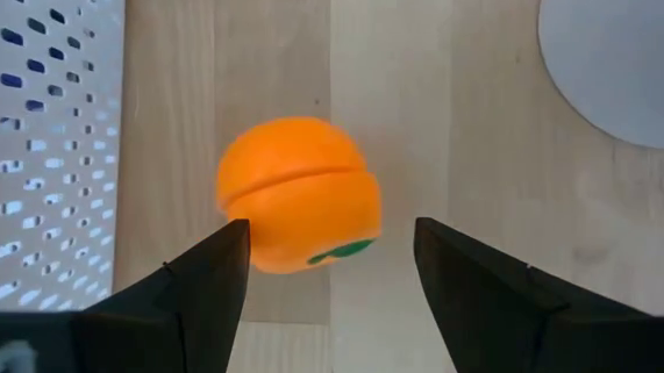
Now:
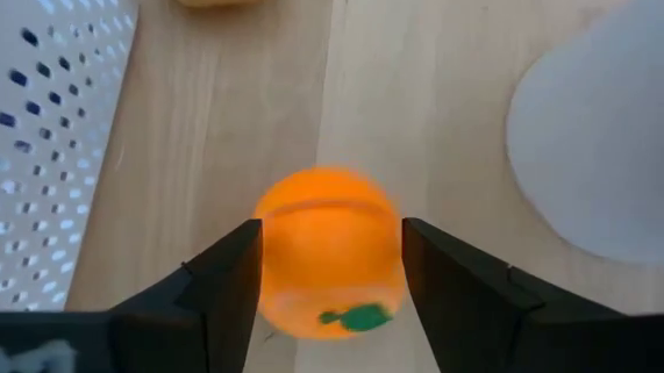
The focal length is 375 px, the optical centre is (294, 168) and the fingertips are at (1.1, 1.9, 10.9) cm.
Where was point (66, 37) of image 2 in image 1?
out of view
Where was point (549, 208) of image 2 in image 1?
[591, 106]
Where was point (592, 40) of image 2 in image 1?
out of view
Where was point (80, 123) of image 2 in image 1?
[90, 76]
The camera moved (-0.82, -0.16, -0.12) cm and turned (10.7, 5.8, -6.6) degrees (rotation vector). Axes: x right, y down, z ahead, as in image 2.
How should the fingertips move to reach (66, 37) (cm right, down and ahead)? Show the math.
Same point in image 1: out of view, so can't triangulate
Depth: about 10.9 cm
Right of the camera = (x - centre x) * depth / focal length = (66 - 294) * 10.9 / 375 = -6.6 cm
Down from the camera = (y - centre y) * depth / focal length = (37 - 168) * 10.9 / 375 = -3.8 cm
From the fingertips = (right, down, depth) - fingertips = (-6.6, -3.8, 10.9) - (1.1, 1.9, 10.9) = (-7.7, -5.7, 0.0) cm
Between the fingers? no
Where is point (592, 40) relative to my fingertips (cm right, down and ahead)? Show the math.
Same point in image 1: out of view, so can't triangulate
Depth: about 12.9 cm
Right of the camera: about 10.4 cm
Down from the camera: about -4.5 cm
From the fingertips = (right, down, depth) - fingertips = (10.4, -4.5, 12.9) - (1.1, 1.9, 10.9) = (9.3, -6.4, 2.0) cm
Between the fingers? no
